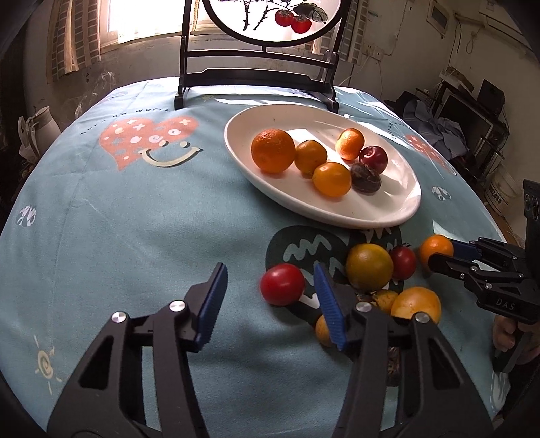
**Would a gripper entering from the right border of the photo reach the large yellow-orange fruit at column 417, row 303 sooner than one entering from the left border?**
yes

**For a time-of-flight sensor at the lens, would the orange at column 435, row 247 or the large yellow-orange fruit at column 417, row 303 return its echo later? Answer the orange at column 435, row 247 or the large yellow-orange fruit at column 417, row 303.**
the orange

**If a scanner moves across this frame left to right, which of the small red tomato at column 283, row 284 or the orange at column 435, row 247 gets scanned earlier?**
the small red tomato

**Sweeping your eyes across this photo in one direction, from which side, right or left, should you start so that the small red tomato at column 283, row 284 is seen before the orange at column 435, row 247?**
left

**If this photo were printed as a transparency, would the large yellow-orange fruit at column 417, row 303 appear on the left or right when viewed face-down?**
left

